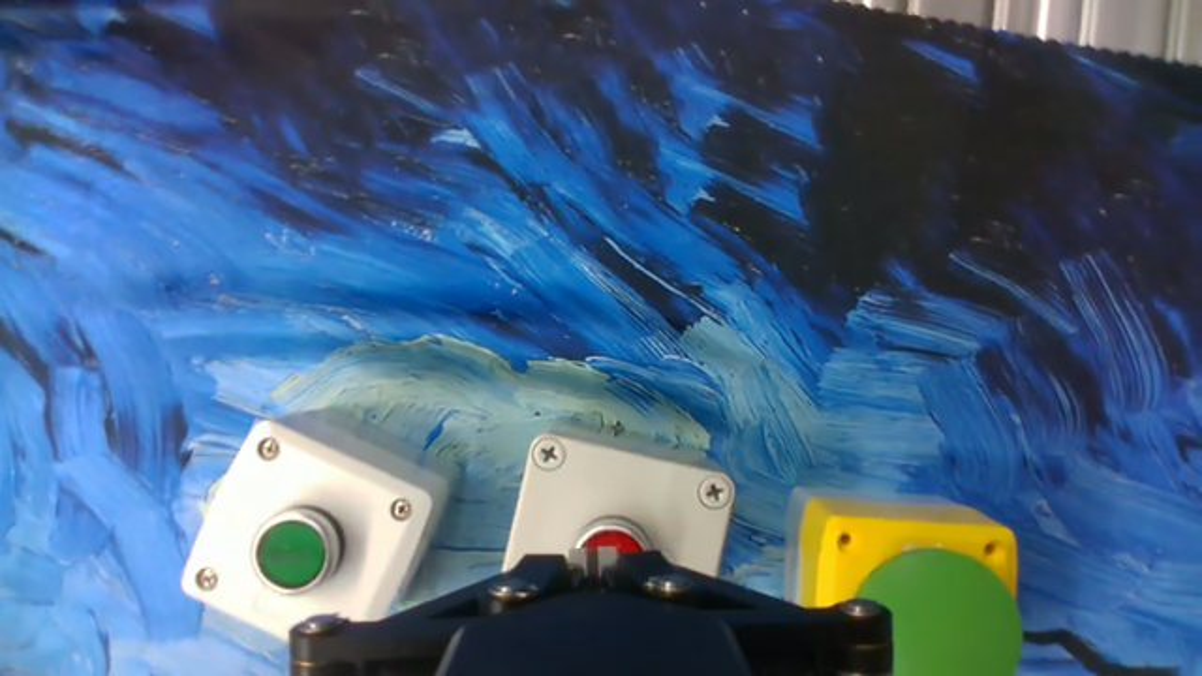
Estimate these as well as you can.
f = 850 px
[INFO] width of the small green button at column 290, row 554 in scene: 23 millimetres
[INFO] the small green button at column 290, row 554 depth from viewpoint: 287 millimetres
